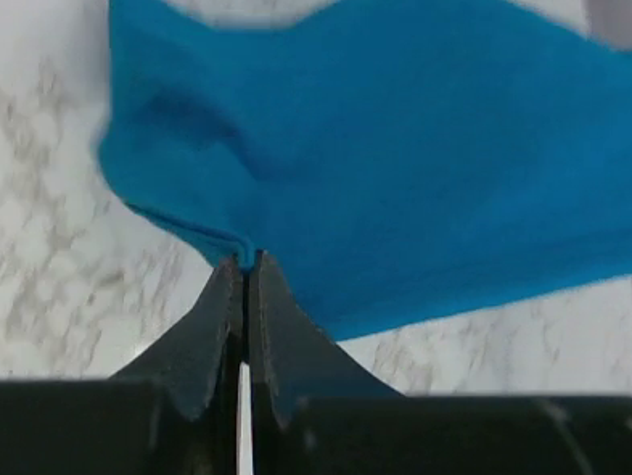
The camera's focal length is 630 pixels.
Q: Could you estimate how far the surface at x=66, y=136 is from the camera (meters)?
A: About 0.487 meters from the camera.
Q: Based on this photo, what's the distance between the surface at x=66, y=136 and the surface at x=42, y=126 (meters)?
A: ~0.020 meters
Q: Which is nearer to the camera, would you say: the surface at x=42, y=126 or the surface at x=587, y=334?
A: The surface at x=42, y=126, it seems.
Q: What depth would a depth sensor at the camera report for the surface at x=5, y=150 (meters)?
A: Looks like 0.463 meters.
